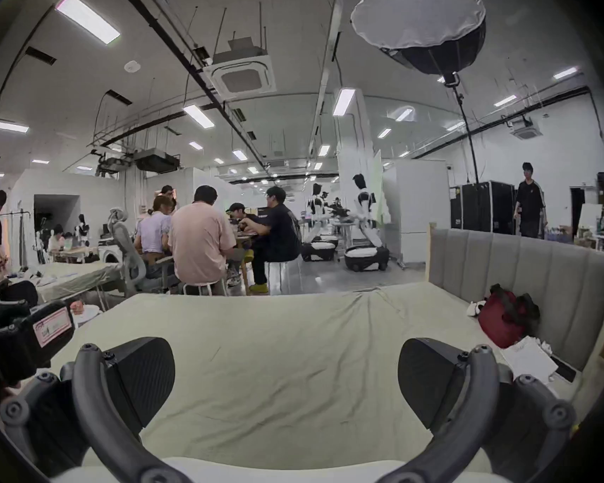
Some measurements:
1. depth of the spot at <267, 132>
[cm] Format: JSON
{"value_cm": 757}
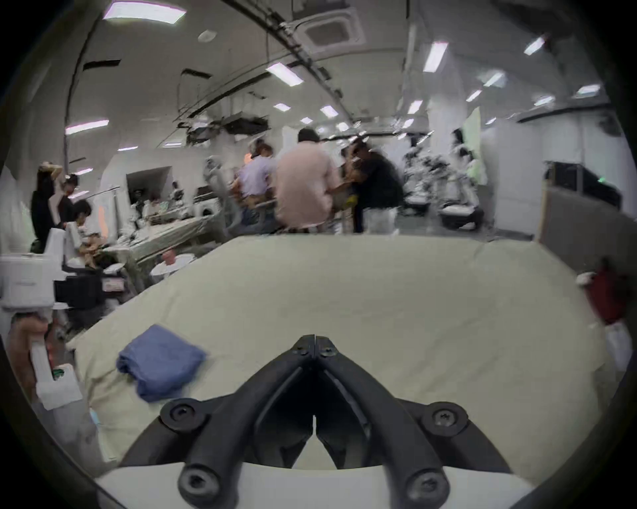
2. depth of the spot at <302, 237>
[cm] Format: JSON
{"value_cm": 104}
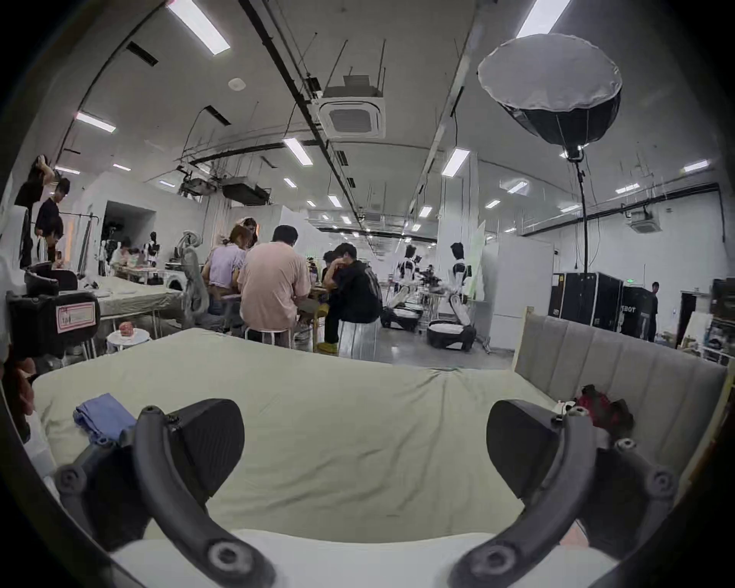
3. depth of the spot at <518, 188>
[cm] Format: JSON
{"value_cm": 574}
